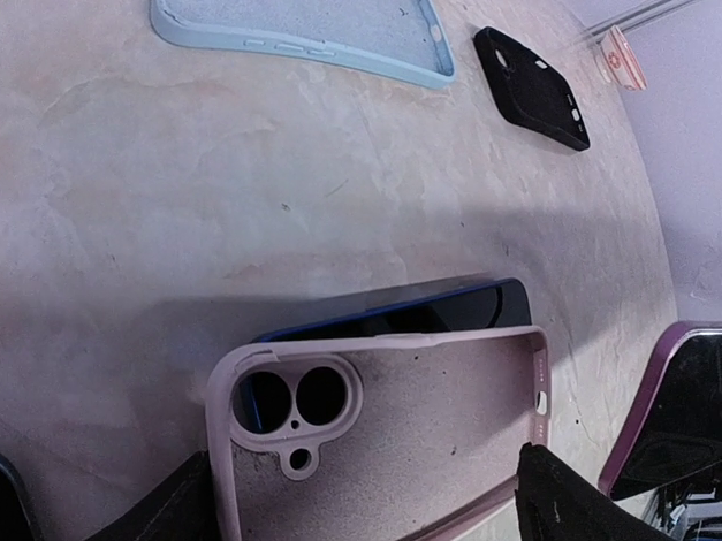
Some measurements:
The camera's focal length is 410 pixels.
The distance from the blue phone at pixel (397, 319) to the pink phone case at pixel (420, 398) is 2.9 centimeters.
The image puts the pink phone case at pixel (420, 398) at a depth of 12.8 centimeters.
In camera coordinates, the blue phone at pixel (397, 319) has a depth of 14.0 centimeters.
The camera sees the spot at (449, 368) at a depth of 13.7 centimeters.
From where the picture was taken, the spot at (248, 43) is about 12.4 centimeters away.
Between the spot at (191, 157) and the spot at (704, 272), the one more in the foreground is the spot at (191, 157).
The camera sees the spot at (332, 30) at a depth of 15.7 centimeters.
